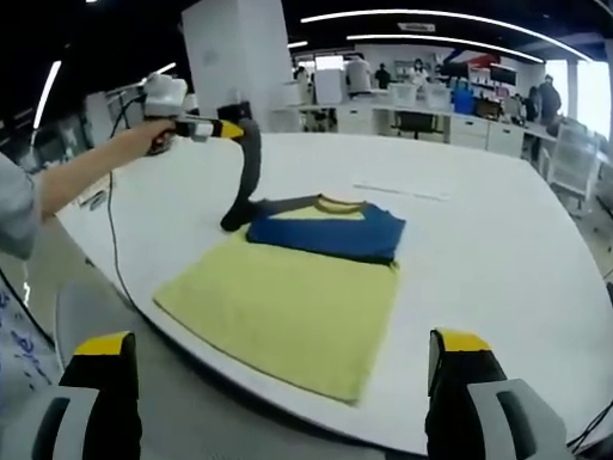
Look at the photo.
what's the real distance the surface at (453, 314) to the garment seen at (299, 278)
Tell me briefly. About 253 millimetres apart.
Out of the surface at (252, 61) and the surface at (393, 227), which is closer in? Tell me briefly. the surface at (393, 227)
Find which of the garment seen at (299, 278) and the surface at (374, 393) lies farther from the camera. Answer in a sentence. The garment seen at (299, 278) is deeper.
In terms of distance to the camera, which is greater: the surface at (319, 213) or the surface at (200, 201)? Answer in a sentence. It's the surface at (200, 201).
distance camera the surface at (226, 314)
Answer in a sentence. It's 353 millimetres away.
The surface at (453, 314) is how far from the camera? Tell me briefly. Somewhere near 311 millimetres.
